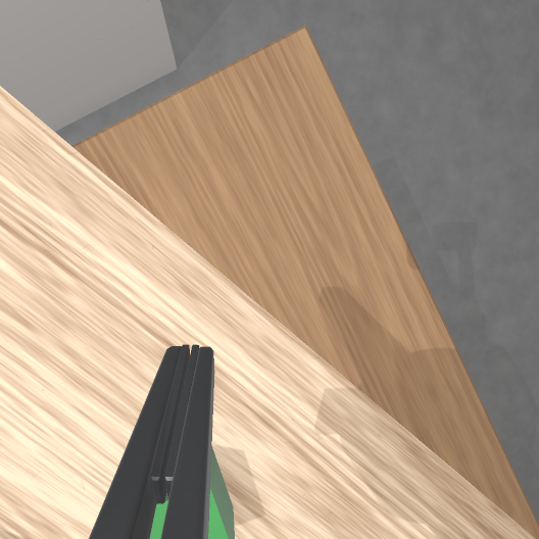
The surface at (30,526), left of the hand or right of it?
left
What lateral correction lines the TCP up with the surface at (137,368), in centimeters?
5.5 left
Fingertips to the surface at (224,490): how far, in centimeters? Leave out the unit.
17.6
How far away does the surface at (30,526) sit from the point where this was shot, in centimeters? Leave out the unit.
24.4
Project the fingertip-to-surface at (137,368) vector onto the approach axis: how long is it, in centimeters? Leave out the unit.
10.3
